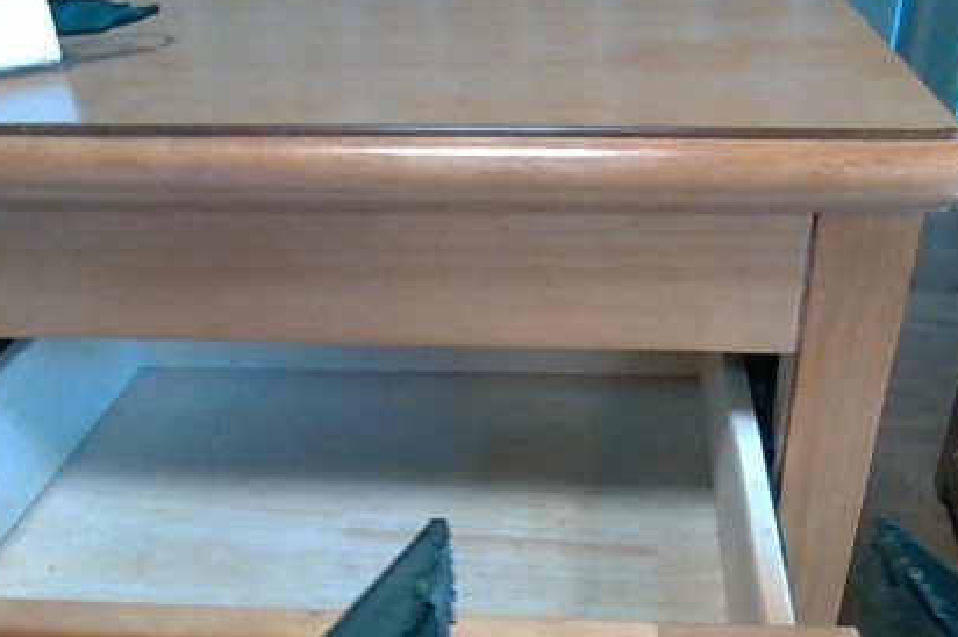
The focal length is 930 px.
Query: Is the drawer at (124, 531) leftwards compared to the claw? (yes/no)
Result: Yes
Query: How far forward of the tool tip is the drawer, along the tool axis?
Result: Ignoring sideways offset, the drawer is ahead of the fingertips along the gripper's pointing direction by 259mm.
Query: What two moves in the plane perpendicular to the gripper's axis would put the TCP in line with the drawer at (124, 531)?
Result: To center the drawer at (124, 531) on the tool axis, the gripper moves 221mm to the left and 234mm down.
